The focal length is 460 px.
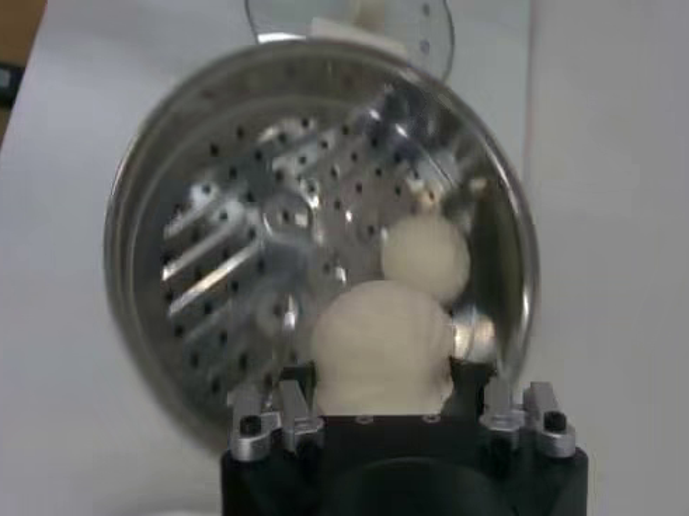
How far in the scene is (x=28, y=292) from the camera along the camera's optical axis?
1.414ft

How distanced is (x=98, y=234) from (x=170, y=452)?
220 mm

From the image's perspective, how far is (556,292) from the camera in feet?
1.851

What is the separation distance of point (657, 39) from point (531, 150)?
0.641 feet

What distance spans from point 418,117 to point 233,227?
0.174 m

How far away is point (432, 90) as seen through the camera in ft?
1.143

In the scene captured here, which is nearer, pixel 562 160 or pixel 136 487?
pixel 136 487

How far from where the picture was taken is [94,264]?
452 mm

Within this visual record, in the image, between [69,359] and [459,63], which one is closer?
[69,359]

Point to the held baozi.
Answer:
[383,349]

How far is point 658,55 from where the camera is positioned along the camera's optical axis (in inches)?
19.06

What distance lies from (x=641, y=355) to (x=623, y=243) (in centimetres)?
12.2

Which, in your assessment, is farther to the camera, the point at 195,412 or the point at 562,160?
the point at 562,160

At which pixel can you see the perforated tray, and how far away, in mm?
(251, 239), 351 mm

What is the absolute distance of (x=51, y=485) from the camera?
15.99 inches

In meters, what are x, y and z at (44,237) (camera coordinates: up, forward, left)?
(0.019, 0.444, 0.281)

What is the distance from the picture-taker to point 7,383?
41.2 centimetres

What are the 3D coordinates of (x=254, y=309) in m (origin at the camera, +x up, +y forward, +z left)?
(-0.037, 0.341, 0.065)

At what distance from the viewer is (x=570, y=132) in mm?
588
